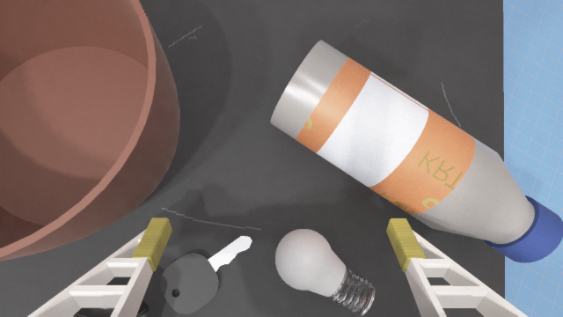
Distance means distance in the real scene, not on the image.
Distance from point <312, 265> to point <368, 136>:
2.4 inches
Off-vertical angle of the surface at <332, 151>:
18°
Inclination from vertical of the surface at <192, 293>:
90°
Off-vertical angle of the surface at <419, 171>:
56°
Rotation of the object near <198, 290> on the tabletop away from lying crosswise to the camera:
35°
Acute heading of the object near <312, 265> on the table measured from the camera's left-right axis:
34°
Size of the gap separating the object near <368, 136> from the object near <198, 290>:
2.2 inches
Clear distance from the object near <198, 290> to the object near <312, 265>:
0.6 inches
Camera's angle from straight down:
13°
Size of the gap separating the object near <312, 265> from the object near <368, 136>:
1.3 inches
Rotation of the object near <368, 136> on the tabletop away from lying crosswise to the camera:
33°
